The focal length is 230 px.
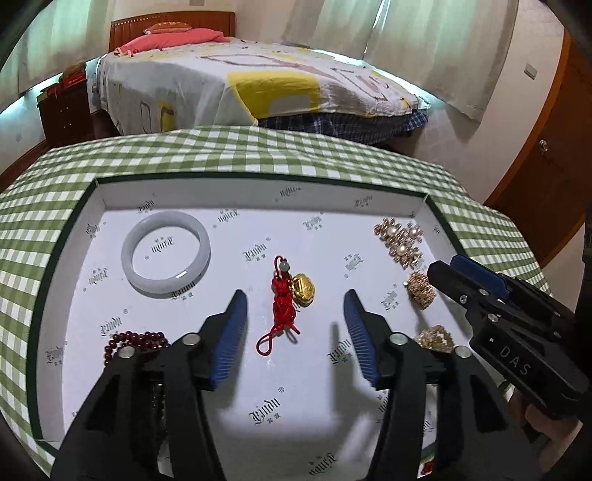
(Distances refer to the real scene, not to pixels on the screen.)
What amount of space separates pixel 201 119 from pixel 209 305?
0.331m

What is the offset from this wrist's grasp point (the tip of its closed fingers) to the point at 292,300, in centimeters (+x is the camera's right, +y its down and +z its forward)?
(-0.2, 0.5, 1.6)

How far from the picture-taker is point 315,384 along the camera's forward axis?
0.372 ft

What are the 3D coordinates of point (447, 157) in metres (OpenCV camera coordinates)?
(1.041, -0.562, 1.243)

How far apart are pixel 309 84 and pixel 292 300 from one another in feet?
1.383

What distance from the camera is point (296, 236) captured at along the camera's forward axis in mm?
183

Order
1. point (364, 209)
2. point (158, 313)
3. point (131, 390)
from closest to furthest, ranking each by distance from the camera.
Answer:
point (131, 390) < point (158, 313) < point (364, 209)

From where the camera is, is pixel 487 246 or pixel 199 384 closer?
pixel 199 384

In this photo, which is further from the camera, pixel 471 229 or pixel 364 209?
pixel 471 229

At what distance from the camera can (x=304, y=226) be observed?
0.192 metres

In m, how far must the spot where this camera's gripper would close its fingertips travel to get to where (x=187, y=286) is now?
0.072

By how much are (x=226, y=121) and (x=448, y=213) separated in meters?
0.360

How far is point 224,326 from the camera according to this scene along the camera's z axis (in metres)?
0.083

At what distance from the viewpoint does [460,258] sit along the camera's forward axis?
15.1 cm

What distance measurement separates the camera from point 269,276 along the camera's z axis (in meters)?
0.155

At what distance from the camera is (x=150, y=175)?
151 millimetres

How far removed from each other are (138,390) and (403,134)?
169.5 centimetres

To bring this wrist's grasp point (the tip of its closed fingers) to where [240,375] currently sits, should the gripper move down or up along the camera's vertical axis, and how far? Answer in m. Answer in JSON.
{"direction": "down", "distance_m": 0.042}

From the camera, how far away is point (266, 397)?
0.104 metres

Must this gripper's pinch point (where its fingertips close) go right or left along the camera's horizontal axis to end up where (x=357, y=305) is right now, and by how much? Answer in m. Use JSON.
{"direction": "right", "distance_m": 0.029}

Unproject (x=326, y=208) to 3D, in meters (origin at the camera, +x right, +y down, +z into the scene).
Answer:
(0.028, -0.028, 0.208)

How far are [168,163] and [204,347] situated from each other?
8.44 inches

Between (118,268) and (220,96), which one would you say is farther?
(220,96)

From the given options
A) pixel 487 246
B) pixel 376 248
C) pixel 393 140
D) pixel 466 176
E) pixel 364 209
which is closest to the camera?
pixel 376 248

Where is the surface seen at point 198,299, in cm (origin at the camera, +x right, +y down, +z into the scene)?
(-6.2, 3.9, 13.2)

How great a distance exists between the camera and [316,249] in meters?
0.178

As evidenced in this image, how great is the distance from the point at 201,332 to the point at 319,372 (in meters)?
0.078
